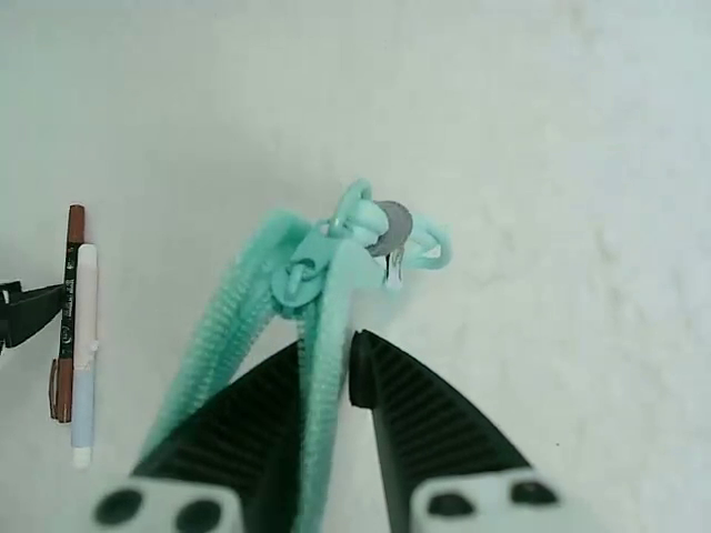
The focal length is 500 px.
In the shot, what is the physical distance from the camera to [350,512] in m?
0.281

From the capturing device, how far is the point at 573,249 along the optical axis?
266mm

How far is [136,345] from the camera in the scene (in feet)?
1.010

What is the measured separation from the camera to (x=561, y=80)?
10.63 inches

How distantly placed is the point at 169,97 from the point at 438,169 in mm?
172

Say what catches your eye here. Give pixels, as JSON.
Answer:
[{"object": "open teal pouch", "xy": [239, 332]}]

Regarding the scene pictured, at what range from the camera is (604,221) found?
0.264 metres

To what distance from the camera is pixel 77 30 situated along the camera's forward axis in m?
0.323

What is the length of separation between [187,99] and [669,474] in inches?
13.35

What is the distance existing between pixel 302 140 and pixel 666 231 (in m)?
0.203

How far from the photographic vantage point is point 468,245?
0.276m

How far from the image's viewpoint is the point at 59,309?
31.5 cm

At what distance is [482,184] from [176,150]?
0.185 m

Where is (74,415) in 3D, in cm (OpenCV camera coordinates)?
(-17.9, 9.2, 30.9)

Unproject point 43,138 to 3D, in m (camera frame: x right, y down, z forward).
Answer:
(-0.208, -0.083, 0.325)
